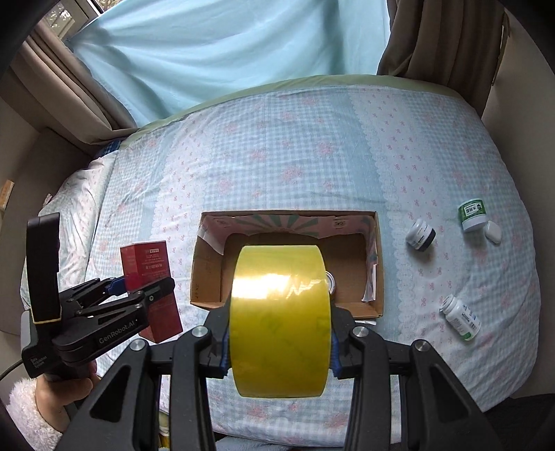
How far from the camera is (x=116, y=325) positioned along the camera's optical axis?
10.6cm

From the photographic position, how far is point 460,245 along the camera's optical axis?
33.8 centimetres

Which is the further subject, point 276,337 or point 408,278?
point 408,278

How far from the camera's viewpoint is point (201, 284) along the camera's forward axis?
0.368 meters

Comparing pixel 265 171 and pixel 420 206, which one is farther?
pixel 265 171

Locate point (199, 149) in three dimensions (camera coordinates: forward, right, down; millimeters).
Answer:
(576, -237, -265)

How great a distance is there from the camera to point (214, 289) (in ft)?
1.319

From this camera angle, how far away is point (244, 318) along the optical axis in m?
0.077

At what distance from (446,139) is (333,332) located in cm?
63.5

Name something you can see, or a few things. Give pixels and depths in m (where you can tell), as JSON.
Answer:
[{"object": "green-labelled tub", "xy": [472, 215]}, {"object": "little white case", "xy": [493, 231]}, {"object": "small dark jar", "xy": [421, 236], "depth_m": 0.328}, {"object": "yellow tape roll", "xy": [279, 323], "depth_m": 0.076}, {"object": "white bottle", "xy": [460, 316]}, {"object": "quilt", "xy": [278, 156], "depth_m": 0.499}]

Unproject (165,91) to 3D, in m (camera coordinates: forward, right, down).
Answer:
(0.760, -0.562, -0.727)

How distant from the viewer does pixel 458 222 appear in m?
0.351

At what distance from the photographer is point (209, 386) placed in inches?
14.30

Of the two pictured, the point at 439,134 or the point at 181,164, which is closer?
the point at 439,134

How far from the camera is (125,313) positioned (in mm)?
118

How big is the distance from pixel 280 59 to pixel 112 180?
88.0cm

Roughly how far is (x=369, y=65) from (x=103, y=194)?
50.54 inches

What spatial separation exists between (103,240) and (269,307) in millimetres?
815
